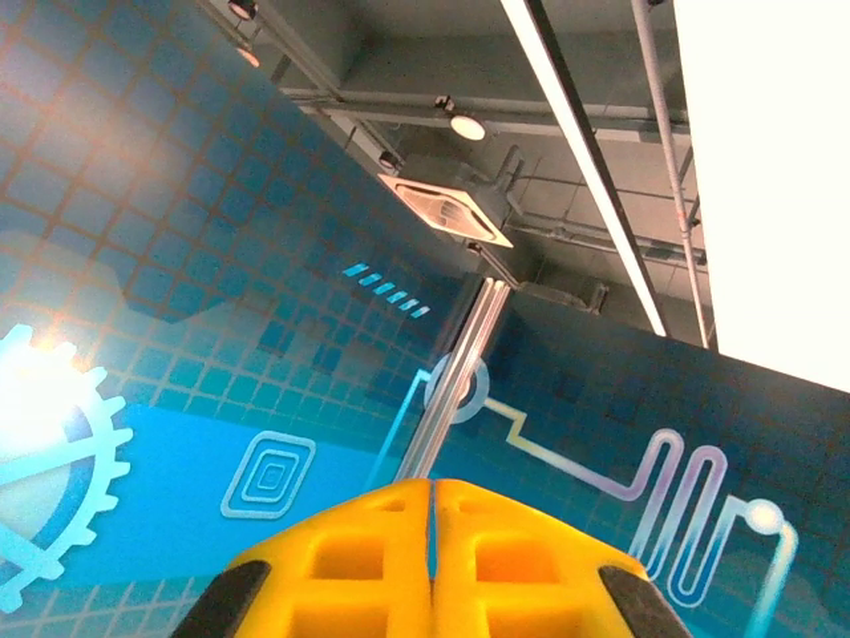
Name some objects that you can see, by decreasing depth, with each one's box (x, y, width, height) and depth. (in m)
1. square ceiling air vent: [379, 171, 134, 76]; 3.603 m
2. round ceiling spotlight: [450, 114, 36, 27]; 3.336 m
3. long linear ceiling light: [501, 0, 167, 336]; 1.786 m
4. white panel: [676, 0, 174, 391]; 1.622 m
5. silver metal pole: [396, 279, 114, 202]; 0.860 m

